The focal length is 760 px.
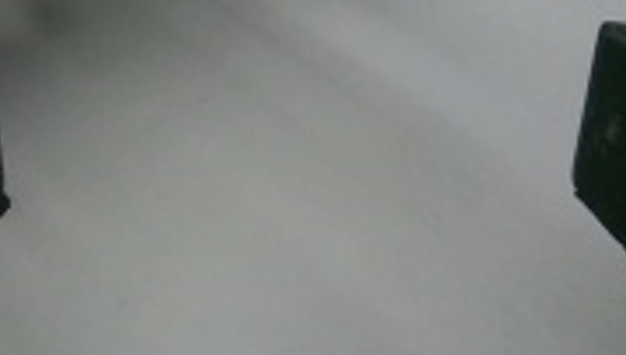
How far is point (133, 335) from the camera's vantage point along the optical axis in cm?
21.0

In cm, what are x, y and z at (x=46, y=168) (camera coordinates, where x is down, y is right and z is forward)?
(-0.3, -8.8, 24.3)

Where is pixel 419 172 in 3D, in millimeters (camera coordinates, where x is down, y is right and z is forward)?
(-2, 29, 214)

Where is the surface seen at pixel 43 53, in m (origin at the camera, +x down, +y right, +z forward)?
(-0.045, -0.100, 0.268)

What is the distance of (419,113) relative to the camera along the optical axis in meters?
0.223

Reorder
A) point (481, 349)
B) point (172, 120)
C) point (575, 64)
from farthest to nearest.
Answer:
1. point (172, 120)
2. point (575, 64)
3. point (481, 349)

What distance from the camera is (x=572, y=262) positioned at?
19.4 cm

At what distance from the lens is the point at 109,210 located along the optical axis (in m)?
0.230

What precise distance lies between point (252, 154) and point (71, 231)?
2.38 inches

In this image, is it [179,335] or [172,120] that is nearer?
[179,335]

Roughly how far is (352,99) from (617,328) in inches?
3.64

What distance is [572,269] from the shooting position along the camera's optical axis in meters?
0.194

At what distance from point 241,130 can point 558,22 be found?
9.9 centimetres

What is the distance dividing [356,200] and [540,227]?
0.048 m

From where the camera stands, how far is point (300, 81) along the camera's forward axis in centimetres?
23.7

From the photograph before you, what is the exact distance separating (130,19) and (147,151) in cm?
5.9

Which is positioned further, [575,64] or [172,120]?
[172,120]

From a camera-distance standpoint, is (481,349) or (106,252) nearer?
(481,349)

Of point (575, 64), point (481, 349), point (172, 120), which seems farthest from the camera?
point (172, 120)

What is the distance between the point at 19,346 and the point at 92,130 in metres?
0.071

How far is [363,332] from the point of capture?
197 mm

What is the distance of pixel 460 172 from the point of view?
0.211m

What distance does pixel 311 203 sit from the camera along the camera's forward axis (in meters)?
0.217
